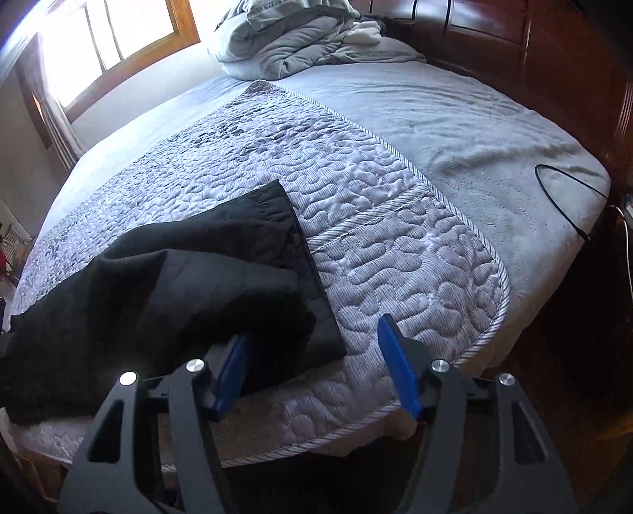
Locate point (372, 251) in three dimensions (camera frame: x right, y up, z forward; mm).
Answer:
(49, 7, 217)

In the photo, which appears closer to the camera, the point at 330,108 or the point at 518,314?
the point at 518,314

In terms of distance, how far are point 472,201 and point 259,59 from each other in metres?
0.898

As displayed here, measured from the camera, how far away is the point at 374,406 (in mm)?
147

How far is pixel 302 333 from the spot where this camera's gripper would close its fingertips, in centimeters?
3.3

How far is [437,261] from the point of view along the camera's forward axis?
0.637 ft

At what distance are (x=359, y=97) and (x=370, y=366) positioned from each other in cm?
52.4

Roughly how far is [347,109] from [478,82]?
1.922 feet

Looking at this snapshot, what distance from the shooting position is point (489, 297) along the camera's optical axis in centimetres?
17.3

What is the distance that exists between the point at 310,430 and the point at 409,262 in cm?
15.9

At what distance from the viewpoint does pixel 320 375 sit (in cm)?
16.2

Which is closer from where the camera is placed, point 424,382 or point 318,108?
point 424,382

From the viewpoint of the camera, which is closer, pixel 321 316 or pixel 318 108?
pixel 321 316

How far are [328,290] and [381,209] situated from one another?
0.347ft

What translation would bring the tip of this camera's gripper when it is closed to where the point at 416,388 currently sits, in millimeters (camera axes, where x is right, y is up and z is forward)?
(33, -8, -59)

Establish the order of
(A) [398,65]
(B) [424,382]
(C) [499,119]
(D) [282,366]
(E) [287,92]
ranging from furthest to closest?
(A) [398,65], (E) [287,92], (C) [499,119], (D) [282,366], (B) [424,382]

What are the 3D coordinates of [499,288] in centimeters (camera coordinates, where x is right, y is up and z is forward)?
(16.8, -2.7, 17.7)

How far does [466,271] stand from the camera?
0.608ft

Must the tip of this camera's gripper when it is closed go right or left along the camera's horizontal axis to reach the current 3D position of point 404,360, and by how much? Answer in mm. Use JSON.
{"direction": "right", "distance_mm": 33}

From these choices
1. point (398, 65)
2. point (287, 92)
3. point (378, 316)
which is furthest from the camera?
point (398, 65)

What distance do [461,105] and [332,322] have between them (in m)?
0.550

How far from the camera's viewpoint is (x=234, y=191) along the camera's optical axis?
295mm

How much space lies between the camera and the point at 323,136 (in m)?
0.340

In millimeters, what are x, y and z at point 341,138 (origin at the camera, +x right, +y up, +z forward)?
(34, 177, 325)

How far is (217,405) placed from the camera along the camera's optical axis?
6.4cm

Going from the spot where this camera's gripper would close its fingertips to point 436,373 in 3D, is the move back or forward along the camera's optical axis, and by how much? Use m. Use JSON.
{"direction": "back", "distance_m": 0.058}

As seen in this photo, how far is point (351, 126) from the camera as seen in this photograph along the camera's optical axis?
0.353 meters
